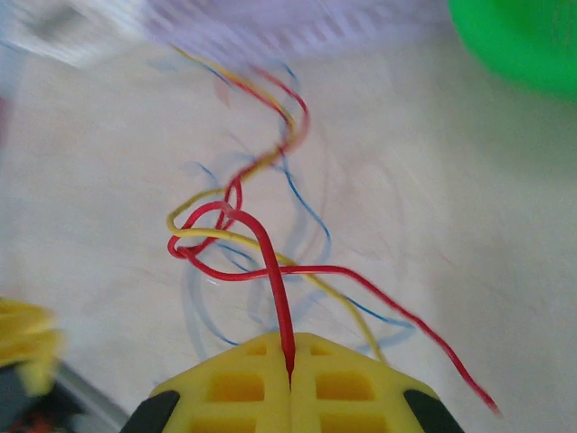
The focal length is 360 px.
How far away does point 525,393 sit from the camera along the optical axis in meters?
0.210

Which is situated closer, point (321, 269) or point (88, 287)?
point (321, 269)

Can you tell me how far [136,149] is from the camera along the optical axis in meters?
0.404

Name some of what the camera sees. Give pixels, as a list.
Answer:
- cables (279, 307)

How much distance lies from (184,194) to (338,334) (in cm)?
20.3

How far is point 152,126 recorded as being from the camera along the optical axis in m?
0.394

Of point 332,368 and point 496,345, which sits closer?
point 332,368

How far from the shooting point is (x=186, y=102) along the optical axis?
1.216 ft

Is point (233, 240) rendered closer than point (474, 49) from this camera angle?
No

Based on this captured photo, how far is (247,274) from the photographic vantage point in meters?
0.311

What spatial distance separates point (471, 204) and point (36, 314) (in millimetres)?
310

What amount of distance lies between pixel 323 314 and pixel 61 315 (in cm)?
36.1

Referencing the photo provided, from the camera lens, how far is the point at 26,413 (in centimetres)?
44.1

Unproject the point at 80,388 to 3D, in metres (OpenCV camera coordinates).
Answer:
(-0.247, 0.204, 0.413)

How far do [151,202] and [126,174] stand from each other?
0.192 ft

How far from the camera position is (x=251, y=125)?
0.327 metres

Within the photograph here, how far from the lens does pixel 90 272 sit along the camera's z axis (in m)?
0.424

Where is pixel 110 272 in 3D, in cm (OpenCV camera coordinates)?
(-20.5, 6.5, 40.5)
